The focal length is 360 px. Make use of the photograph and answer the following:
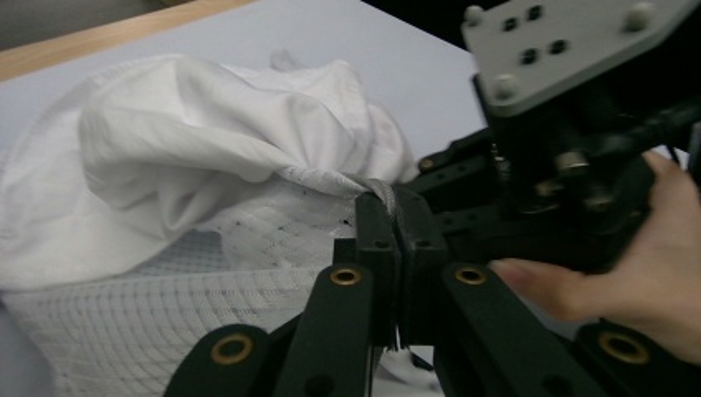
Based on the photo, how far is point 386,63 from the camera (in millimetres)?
386

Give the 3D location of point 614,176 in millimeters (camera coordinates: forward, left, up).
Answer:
(114, -84, 7)

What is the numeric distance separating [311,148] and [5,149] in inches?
9.84

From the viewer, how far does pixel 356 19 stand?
17.38 inches

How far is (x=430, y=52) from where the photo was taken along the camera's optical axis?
1.360 feet

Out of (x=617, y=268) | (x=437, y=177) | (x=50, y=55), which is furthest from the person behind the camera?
(x=50, y=55)

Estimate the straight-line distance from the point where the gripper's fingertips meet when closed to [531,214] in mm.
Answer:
62

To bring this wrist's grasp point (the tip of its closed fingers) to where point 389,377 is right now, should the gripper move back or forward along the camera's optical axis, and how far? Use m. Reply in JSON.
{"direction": "forward", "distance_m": 0.074}

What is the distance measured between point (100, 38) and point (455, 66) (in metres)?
0.381

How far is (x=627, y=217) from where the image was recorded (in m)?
0.120

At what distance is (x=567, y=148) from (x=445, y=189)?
0.066 meters

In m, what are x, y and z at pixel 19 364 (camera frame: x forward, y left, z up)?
(0.174, 0.161, -0.081)

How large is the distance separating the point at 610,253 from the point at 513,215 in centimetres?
3.4

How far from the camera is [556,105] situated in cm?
10.9

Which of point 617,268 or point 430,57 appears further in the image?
point 430,57

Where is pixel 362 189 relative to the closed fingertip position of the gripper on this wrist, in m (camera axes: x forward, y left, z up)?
(0.011, 0.005, 0.011)

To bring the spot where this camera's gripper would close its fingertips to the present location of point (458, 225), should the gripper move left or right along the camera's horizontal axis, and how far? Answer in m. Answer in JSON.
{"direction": "right", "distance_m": 0.035}

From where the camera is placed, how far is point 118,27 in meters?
0.394

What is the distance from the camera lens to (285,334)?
0.067 meters

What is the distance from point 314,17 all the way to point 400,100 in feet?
0.568

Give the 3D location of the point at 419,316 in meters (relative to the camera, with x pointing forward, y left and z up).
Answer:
(0.078, -0.015, -0.026)

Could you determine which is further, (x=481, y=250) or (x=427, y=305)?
(x=481, y=250)

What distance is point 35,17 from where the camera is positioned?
130.0 centimetres

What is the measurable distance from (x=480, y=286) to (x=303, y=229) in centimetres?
9.8

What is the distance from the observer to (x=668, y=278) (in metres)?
0.123

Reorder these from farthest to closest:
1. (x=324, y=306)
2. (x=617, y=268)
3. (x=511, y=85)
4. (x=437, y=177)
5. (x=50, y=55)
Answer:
(x=50, y=55) → (x=437, y=177) → (x=617, y=268) → (x=511, y=85) → (x=324, y=306)
